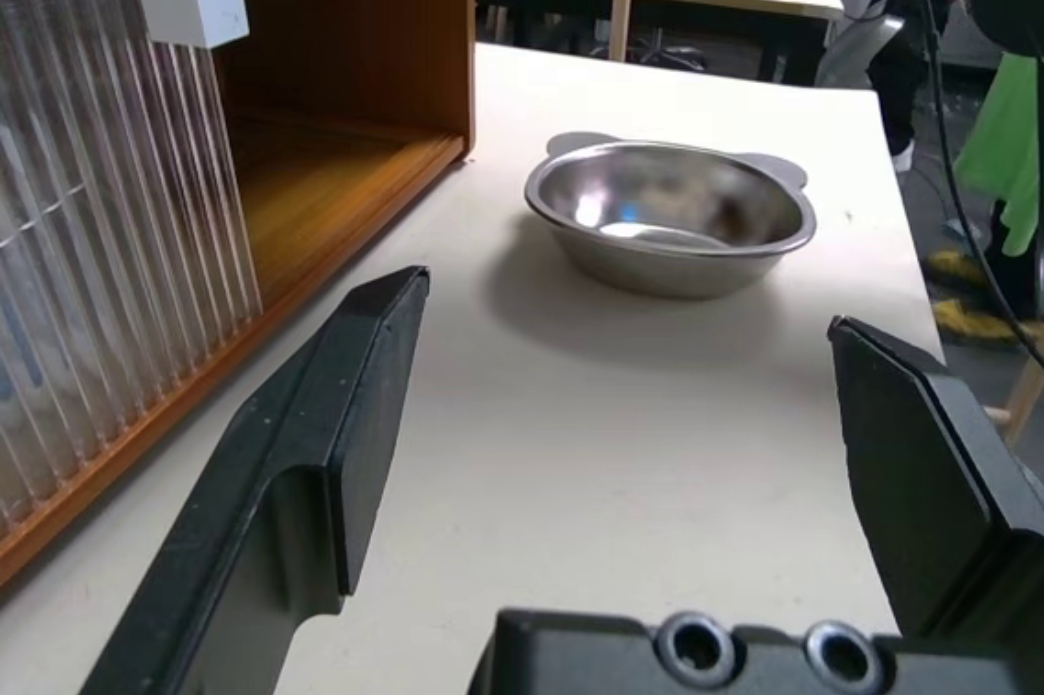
- Width of the shiny metal dish please. [cm]
= 13.3
- What's nearer the camera in this picture, the shiny metal dish or the pale table?
= pale table
- how far the ribbed sliding door from the pale table
[cm]
= 18.0
